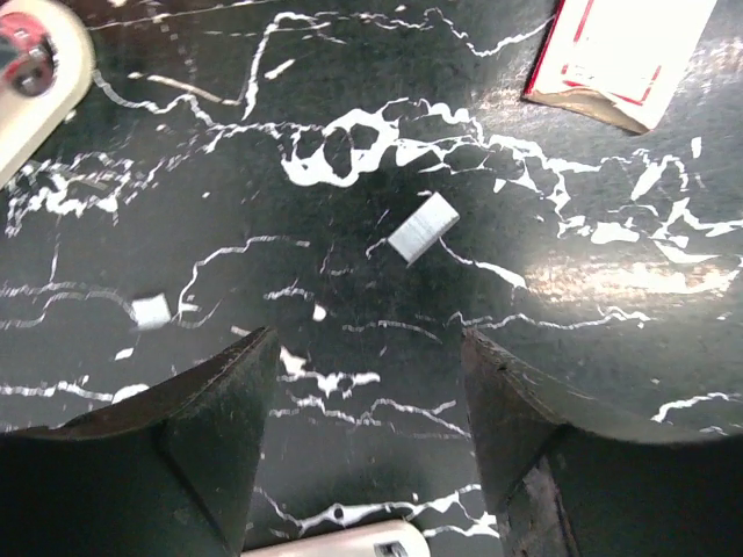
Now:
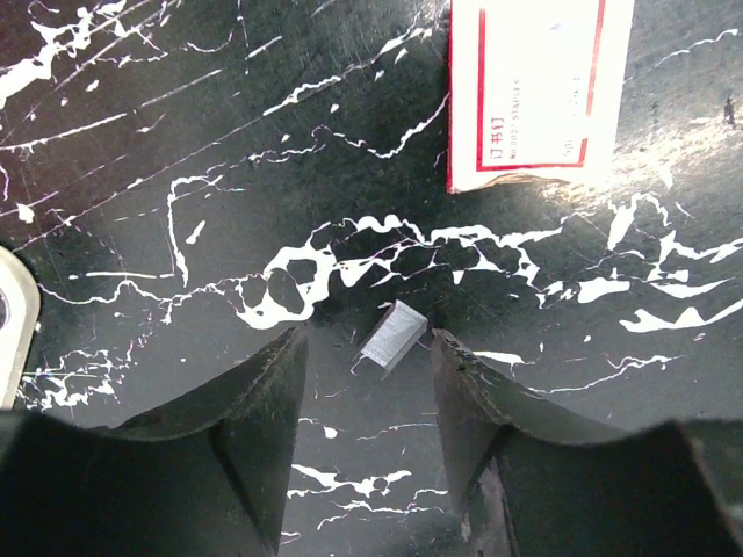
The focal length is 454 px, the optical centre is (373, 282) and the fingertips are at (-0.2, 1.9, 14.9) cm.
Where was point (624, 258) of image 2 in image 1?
[641, 210]
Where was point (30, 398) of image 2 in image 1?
[20, 192]
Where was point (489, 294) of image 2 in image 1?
[519, 210]
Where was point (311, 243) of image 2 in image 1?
[383, 112]
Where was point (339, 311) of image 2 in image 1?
[380, 187]
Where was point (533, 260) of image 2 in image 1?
[567, 189]
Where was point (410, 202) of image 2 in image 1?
[484, 102]
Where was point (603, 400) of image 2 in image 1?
[581, 345]
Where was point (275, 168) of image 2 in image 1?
[380, 33]
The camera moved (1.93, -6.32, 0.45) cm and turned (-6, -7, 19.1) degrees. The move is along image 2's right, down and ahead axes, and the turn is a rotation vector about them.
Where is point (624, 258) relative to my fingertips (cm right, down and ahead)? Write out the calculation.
Match in image 1: (641, 210)
Lens distortion: small
Without the rotation = (641, 210) rotated by (6, 7, -19.1) degrees = (679, 48)
Disparity in y = 48 − 258 = -210 px
Pixels from centre = 48 − 282 = -234 px
Depth = (focal length × move down − pixels from centre × move ahead) ÷ disparity = (454 × (-6.32) − (-234) × 0.45) ÷ (-210) = (-2869.28 − (-105.3)) ÷ (-210) = -2763.98 ÷ (-210) = 13.2 cm
Right of the camera = (x − centre x) × depth ÷ focal length = (624 − 373) × 13.2 ÷ 454 = 7.3 cm
Down from the camera = (y − centre y) × depth ÷ focal length = (258 − 282) × 13.2 ÷ 454 = -0.7 cm
From the fingertips = (right, down, depth) − fingertips = (7.3, -0.7, 13.2) − (-0.2, 1.9, 14.9) = (7.5, -2.6, -1.7) cm
Between the fingers? no
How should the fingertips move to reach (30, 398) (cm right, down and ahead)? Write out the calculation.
Match in image 1: (20, 192)
Lens distortion: small
Without the rotation = (20, 192) rotated by (6, 7, -19.1) degrees = (81, 257)
Disparity in y = 257 − 398 = -141 px
Pixels from centre = 257 − 282 = -25 px
Depth = (focal length × move down − pixels from centre × move ahead) ÷ disparity = (454 × (-6.32) − (-25) × 0.45) ÷ (-141) = (-2869.28 − (-11.25)) ÷ (-141) = -2858.03 ÷ (-141) = 20.3 cm
Right of the camera ≈ -15.5 cm
Down from the camera ≈ 5.3 cm
From the fingertips = (right, down, depth) − fingertips = (-15.5, 5.3, 20.3) − (-0.2, 1.9, 14.9) = (-15.3, 3.4, 5.4) cm
Between the fingers? no
